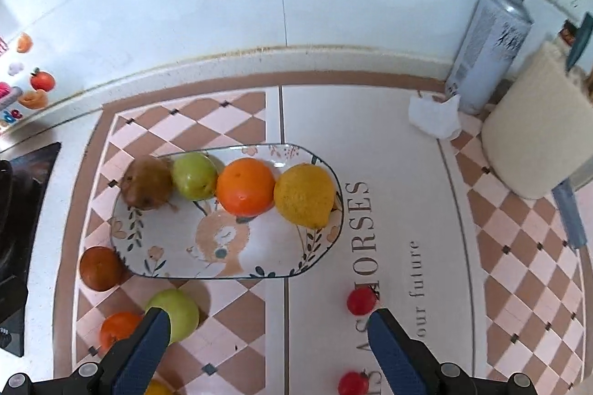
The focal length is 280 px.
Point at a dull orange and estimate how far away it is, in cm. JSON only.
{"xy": [245, 183], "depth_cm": 28.0}
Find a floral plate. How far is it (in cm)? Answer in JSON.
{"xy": [184, 239], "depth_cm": 32.1}
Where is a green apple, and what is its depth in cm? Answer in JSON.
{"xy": [182, 311], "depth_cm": 25.6}
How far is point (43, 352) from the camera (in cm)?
30.0
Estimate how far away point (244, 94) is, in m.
0.39
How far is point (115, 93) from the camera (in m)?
0.41
